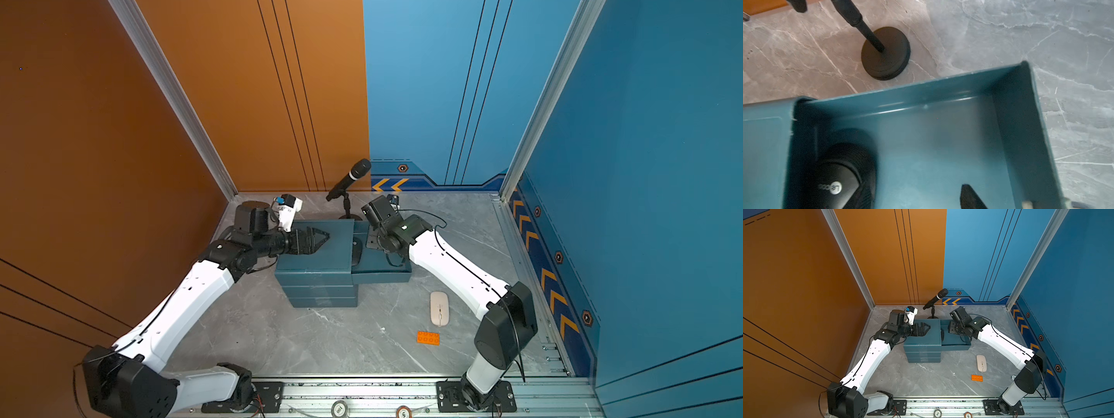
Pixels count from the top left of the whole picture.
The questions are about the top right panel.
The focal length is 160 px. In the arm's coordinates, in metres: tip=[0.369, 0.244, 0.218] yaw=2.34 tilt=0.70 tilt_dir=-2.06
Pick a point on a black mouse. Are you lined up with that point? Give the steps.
Black mouse: at (838, 175)
Going straight down, the gripper lands at: (938, 171)
Gap right in the image ≈ -0.079 m
Gap up in the image ≈ 0.001 m
Image right, in the arm's axes = (cos(yaw), sin(yaw)) = (cos(2.34), sin(2.34)) = (-0.696, 0.718)
Image up, in the arm's axes = (-sin(yaw), cos(yaw)) = (-0.718, -0.696)
Move = gap right × image right + gap up × image up = -0.079 × (-0.696, 0.718) + 0.001 × (-0.718, -0.696) = (0.054, -0.057) m
Goal = tip + move = (0.369, 0.244) + (0.054, -0.057) = (0.423, 0.187) m
Length of the move = √(0.054² + (-0.057)²) = 0.079 m
Lined up (within 0.02 m)? 0.079 ≥ 0.02, so no
